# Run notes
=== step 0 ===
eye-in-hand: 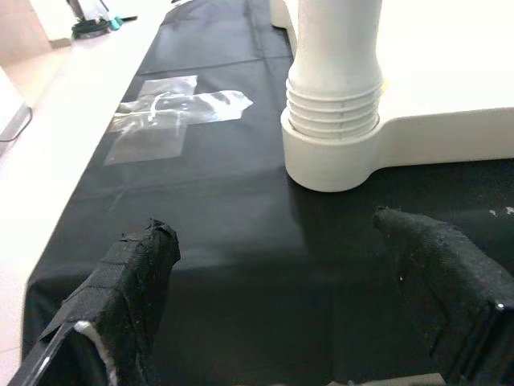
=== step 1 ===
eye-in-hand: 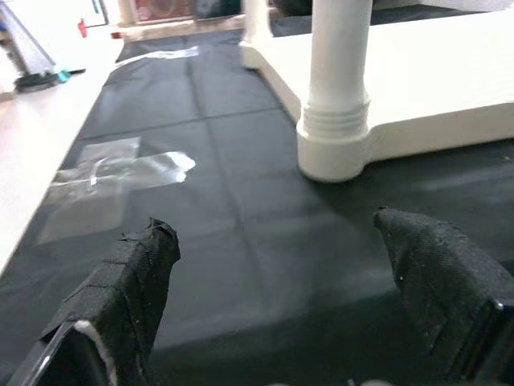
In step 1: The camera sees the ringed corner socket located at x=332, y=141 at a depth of 0.21 m.
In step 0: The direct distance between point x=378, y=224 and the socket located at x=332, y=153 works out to 0.06 m.
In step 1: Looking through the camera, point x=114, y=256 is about 0.08 m away.
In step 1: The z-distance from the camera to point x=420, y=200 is 0.20 m.
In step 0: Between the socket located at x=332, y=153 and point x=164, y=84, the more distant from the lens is point x=164, y=84.
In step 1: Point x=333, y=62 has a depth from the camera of 0.19 m.
